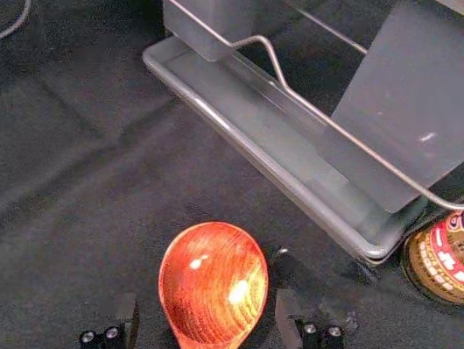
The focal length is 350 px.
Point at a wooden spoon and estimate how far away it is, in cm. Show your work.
Position in the image: (213, 284)
Edges: (160, 297), (265, 297)
Apparent span = 265 - 160 = 105 px
Real span ~ 5.7 cm
Depth = focal length * real span / apparent span = 350 * 5.7 / 105 = 19.0 cm
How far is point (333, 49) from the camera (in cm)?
32.5
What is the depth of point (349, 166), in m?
0.198
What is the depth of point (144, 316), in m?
0.209
